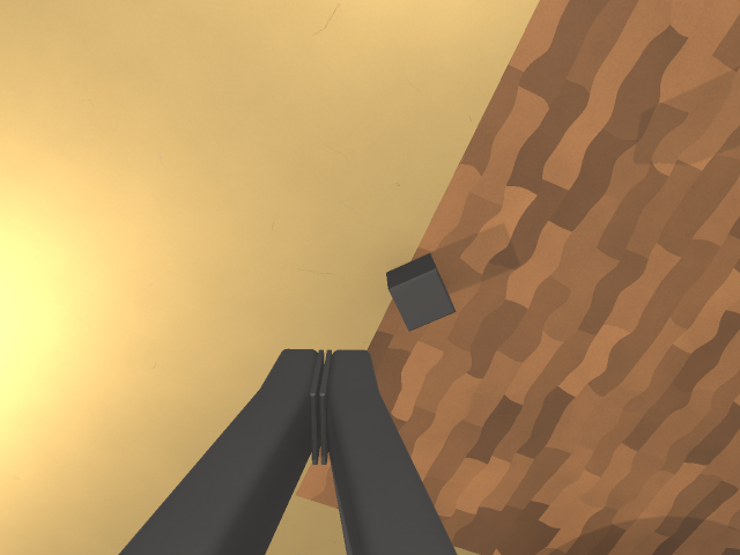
Depth aside, aligning with point x=90, y=220 needs a move of 10 centimetres left and 2 centimetres up.
To bring the fingertips to the block, the gripper must move 3 centimetres right, 0 centimetres up and 6 centimetres forward.
The sideways and vertical offset from the gripper's axis to point x=89, y=508 is 13 centimetres left and 13 centimetres down.
To bring the tool in line with point x=29, y=232, nudge it left.
To line up on point x=29, y=232, the camera view shows the gripper should go up.
To be level with point x=29, y=232, the gripper must still advance 8 centimetres.
